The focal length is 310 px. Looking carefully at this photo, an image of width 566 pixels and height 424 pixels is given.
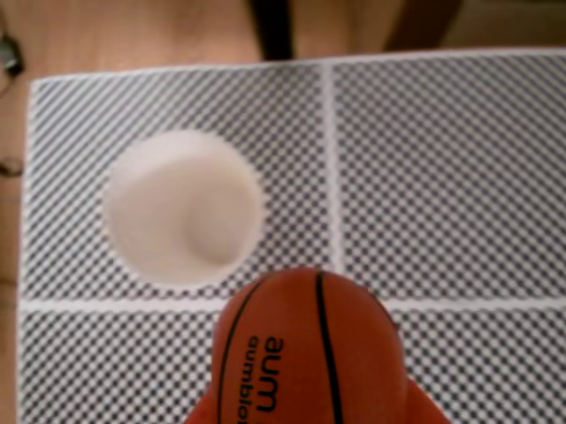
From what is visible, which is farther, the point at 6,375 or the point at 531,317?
the point at 6,375

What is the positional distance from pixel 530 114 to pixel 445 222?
11.5cm

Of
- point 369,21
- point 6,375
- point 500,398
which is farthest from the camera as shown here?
point 6,375

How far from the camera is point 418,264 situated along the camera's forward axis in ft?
0.823

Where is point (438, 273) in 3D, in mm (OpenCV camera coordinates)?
(128, 46, 251)

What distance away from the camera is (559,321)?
0.807 feet

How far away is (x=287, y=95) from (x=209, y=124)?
70 mm

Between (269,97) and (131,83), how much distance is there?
0.117 metres

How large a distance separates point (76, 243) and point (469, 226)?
1.066 ft

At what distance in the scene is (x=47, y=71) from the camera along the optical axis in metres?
0.883

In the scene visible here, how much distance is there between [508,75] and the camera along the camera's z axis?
0.254m

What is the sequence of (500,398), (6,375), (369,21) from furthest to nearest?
(6,375) > (369,21) > (500,398)

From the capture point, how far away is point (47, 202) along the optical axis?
0.259 m

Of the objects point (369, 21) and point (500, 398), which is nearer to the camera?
point (500, 398)

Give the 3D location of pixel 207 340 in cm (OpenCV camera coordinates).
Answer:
(-6.1, 10.3, 25.6)

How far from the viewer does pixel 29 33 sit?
2.888 feet

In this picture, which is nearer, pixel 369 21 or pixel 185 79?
pixel 185 79

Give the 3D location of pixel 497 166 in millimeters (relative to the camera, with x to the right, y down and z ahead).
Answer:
(177, -41, 252)

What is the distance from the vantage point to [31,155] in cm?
26.1

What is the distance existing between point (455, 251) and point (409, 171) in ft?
0.245

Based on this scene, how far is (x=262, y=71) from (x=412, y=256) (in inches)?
7.75

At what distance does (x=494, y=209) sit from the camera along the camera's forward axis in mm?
251

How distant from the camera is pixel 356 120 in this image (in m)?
0.254
